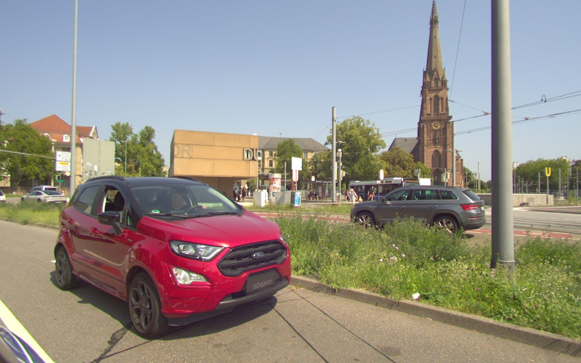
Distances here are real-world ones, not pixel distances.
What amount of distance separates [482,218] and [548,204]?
38650 millimetres

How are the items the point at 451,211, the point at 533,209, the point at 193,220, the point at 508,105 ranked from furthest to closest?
the point at 533,209 > the point at 451,211 > the point at 508,105 > the point at 193,220

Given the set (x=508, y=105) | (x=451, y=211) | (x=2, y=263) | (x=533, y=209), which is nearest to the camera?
(x=508, y=105)

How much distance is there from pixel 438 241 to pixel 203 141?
33.9 meters

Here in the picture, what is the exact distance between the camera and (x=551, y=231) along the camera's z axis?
5.70 m

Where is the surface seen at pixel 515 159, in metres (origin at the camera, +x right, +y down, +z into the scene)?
(3.29, -0.31, 4.97)

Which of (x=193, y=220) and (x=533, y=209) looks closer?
(x=193, y=220)

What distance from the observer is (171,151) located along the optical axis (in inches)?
1606

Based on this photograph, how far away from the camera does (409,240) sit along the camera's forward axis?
22.5 ft

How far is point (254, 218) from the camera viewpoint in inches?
179

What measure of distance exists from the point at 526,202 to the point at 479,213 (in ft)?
116

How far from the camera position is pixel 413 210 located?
37.4ft

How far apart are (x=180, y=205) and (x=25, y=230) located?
10898mm

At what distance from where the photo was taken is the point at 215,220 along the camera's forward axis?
12.9 ft

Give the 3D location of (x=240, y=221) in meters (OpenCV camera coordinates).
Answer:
(-0.59, 0.45, 4.08)

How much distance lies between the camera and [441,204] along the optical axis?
35.6 feet

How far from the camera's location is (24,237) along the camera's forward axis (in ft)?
35.4

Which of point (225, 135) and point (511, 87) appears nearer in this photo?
point (511, 87)

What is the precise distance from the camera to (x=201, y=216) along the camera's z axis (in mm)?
4014

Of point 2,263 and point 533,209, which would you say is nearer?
point 2,263

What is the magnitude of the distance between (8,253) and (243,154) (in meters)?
31.4

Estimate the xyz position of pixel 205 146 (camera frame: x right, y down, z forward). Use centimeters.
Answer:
(-921, -365, 3764)

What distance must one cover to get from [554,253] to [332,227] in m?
3.94
